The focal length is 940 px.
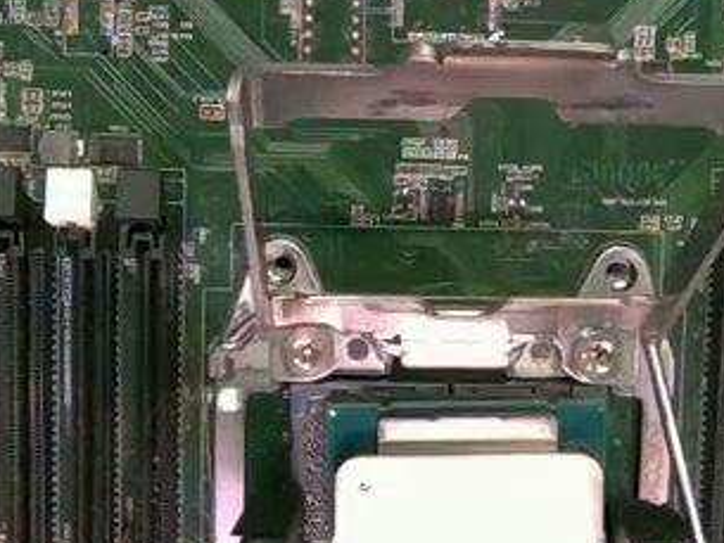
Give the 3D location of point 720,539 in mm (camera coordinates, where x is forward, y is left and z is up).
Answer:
(164, -62, -46)

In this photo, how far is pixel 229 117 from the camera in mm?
150

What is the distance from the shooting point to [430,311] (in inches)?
6.20

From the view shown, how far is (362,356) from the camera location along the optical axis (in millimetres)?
157

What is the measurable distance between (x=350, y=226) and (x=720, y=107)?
0.213 ft

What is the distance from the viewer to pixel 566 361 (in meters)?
0.159

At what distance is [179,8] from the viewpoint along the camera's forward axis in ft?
0.490

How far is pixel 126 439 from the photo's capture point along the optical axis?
0.159m

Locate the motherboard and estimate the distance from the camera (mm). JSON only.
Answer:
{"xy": [423, 17], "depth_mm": 150}

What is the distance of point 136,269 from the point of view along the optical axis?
0.503 feet

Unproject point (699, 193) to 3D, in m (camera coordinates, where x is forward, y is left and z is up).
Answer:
(0.156, -0.057, 0.013)

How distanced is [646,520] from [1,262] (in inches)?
4.19

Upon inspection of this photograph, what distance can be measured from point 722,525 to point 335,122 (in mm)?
96

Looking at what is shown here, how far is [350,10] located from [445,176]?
3.1cm

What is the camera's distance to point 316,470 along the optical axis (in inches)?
6.04
